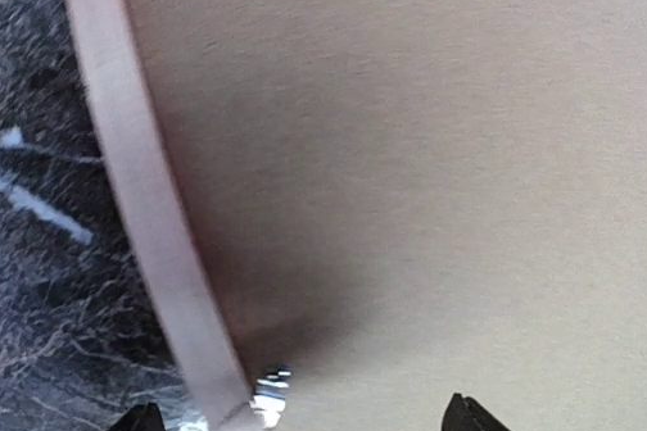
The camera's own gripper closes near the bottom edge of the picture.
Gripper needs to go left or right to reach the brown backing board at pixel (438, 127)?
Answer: Easy: right.
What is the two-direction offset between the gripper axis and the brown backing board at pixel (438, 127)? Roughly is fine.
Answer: It's 0.04 meters right and 0.05 meters up in the gripper's frame.
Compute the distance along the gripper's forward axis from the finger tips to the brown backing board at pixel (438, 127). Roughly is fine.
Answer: Approx. 0.07 meters.
